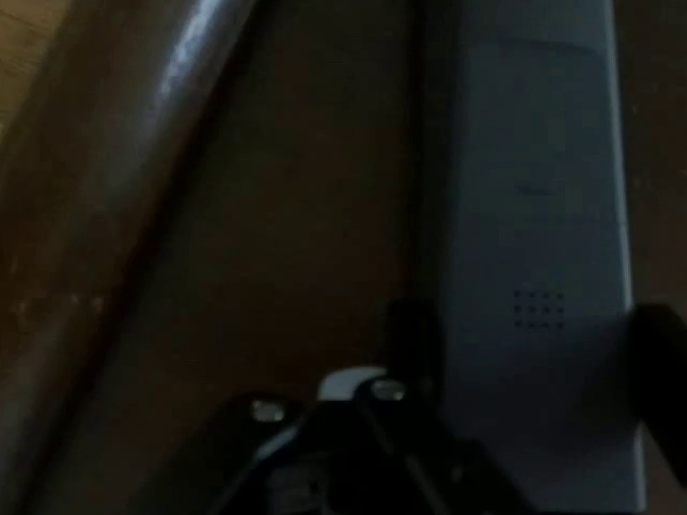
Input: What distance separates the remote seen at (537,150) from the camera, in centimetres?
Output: Roughly 16.6 centimetres.
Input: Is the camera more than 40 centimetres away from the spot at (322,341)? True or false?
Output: False.
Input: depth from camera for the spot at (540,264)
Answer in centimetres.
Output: Roughly 15.8 centimetres.
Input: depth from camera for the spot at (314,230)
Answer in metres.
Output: Roughly 0.198 metres.
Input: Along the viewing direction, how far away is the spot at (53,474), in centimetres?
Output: Roughly 19.2 centimetres.
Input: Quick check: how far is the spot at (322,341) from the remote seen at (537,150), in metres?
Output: Roughly 0.071 metres.
